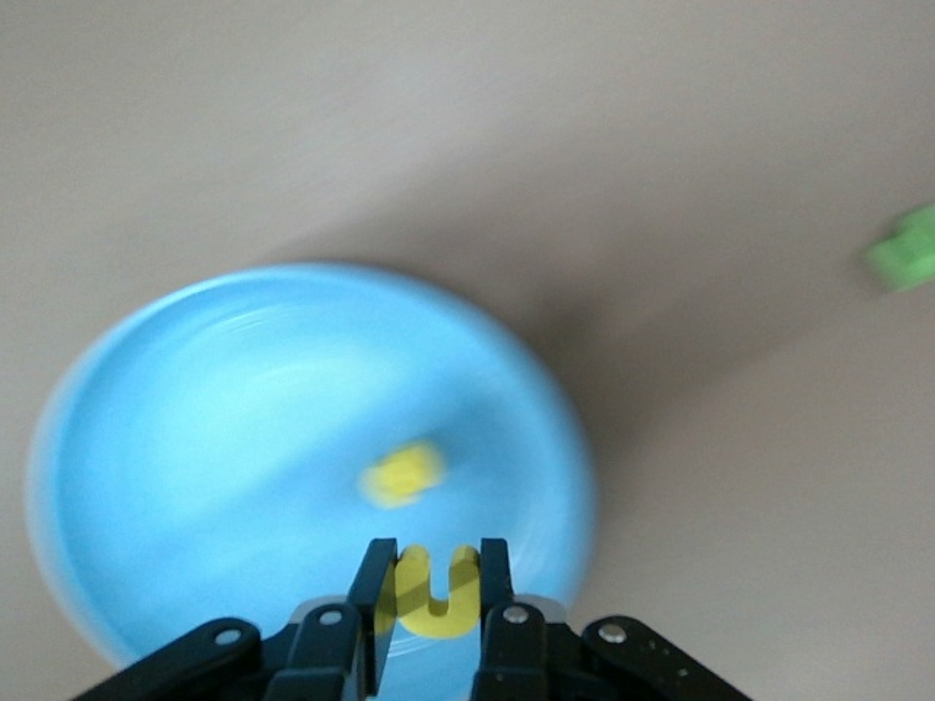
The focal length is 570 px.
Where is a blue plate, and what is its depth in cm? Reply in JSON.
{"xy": [209, 441], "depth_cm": 21.7}
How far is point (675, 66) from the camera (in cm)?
19.3
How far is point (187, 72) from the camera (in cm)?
18.6
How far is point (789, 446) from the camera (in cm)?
23.7
